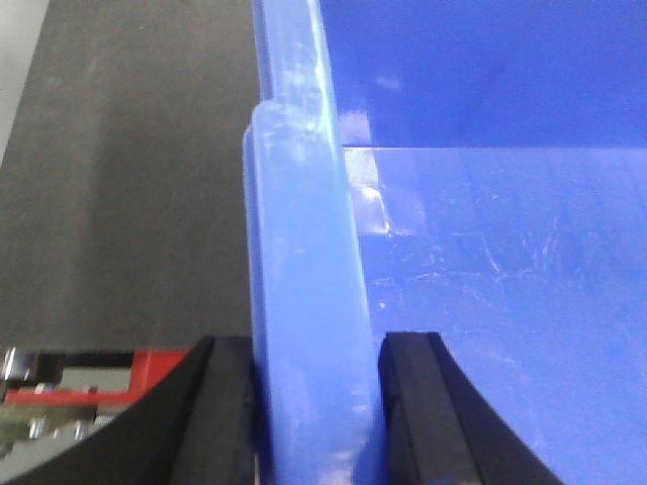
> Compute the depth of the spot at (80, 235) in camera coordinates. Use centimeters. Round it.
36 centimeters
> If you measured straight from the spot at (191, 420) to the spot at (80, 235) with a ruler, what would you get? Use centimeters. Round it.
32 centimeters
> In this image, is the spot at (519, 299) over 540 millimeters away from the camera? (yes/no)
no
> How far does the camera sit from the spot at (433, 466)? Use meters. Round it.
0.07 meters
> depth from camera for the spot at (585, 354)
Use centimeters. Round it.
29 centimeters
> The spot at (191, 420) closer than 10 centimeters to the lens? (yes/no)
yes
